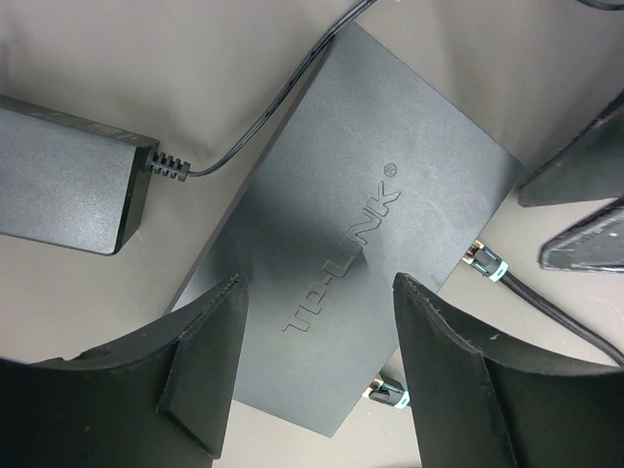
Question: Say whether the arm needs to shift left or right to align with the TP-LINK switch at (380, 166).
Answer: right

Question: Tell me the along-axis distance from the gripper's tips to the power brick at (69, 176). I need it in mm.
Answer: 15

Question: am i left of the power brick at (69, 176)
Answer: No

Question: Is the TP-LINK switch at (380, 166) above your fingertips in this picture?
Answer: Yes

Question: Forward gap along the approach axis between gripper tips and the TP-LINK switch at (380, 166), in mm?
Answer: 38

